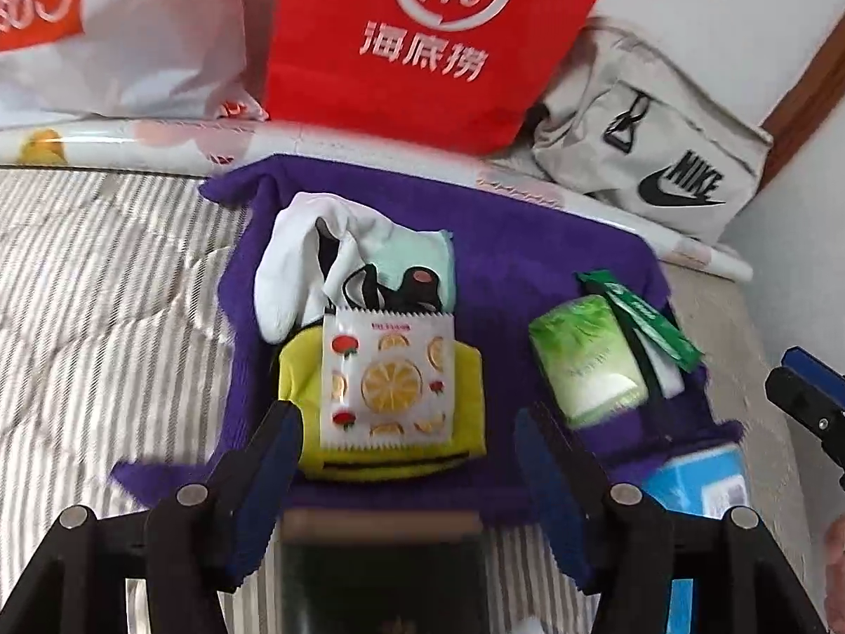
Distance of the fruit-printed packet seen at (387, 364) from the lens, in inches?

7.6 in

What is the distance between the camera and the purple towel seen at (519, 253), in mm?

321 mm

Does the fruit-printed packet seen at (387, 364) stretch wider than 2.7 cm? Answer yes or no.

yes

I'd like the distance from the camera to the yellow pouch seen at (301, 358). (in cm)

18.9 cm

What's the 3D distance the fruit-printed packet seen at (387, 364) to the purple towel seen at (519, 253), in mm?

171 mm

